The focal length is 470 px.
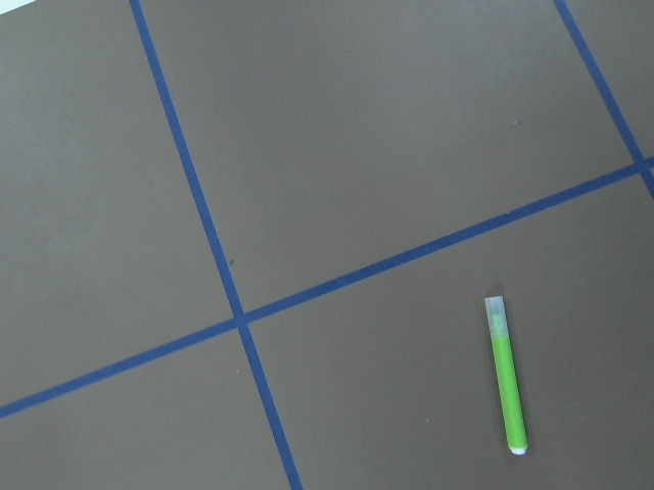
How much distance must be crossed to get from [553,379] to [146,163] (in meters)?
0.435

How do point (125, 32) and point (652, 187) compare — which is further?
point (125, 32)

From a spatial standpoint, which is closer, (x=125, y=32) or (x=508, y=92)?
(x=508, y=92)

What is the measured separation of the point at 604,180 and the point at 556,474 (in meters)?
0.270

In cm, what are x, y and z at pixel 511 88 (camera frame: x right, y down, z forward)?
(18.0, -15.5, 46.2)

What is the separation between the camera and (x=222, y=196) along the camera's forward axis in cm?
46.6

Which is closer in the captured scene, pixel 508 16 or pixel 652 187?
pixel 652 187

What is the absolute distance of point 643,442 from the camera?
40.9 centimetres

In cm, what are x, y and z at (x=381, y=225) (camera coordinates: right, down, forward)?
(5.2, -2.1, 45.1)

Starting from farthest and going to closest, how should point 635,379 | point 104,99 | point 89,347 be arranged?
point 104,99 > point 89,347 > point 635,379

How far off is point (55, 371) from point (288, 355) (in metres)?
0.224

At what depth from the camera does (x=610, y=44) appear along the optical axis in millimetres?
462

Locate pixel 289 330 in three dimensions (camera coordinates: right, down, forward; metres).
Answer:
(-0.035, 0.078, 0.443)

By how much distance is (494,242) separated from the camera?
44.2 cm

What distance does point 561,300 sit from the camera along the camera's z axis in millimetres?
431

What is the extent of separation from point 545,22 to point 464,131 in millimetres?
139

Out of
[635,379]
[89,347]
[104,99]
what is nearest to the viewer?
[635,379]

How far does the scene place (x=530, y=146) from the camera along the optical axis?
0.453 meters

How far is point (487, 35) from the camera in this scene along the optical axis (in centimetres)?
47.1

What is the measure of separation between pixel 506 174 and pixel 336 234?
17.1 cm

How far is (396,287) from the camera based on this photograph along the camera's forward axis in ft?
1.451

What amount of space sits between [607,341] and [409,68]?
0.315 meters

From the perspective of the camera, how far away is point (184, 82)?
48.5 centimetres
